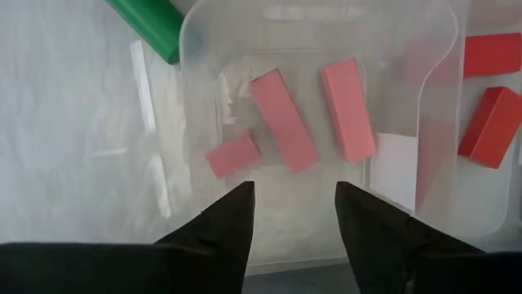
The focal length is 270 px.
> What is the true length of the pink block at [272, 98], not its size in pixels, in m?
0.074 metres
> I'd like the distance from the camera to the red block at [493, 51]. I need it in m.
0.202 metres
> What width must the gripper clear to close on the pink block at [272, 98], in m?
0.023 metres
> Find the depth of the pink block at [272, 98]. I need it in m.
0.189 metres
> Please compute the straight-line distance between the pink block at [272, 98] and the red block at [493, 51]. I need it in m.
0.177 metres
